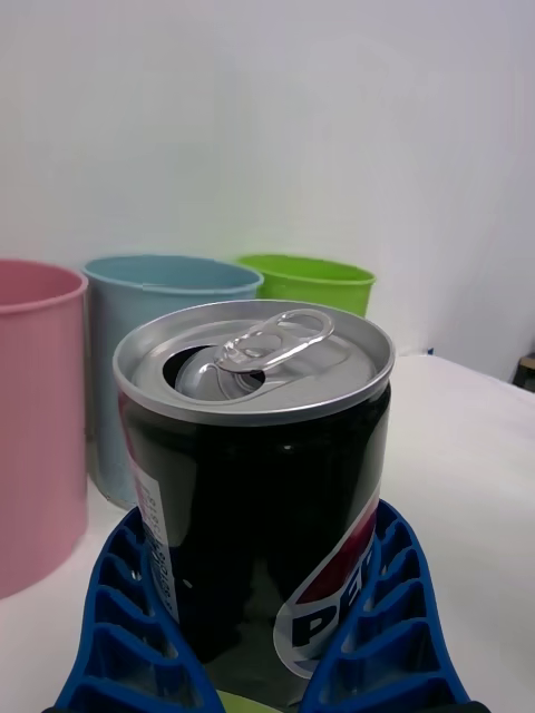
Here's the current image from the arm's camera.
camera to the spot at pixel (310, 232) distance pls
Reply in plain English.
Roughly 24 inches.

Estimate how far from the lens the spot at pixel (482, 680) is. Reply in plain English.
Maybe 12 inches.

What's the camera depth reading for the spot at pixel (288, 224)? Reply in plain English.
Approximately 23 inches.

